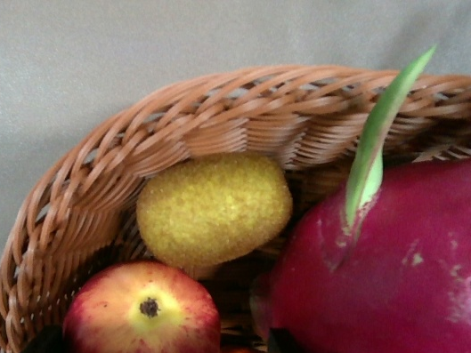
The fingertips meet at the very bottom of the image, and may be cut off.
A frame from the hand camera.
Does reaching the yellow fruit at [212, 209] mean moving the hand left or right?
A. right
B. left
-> A
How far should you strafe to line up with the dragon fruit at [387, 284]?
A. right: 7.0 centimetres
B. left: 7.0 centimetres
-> A
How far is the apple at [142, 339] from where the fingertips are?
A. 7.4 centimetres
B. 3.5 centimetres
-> B
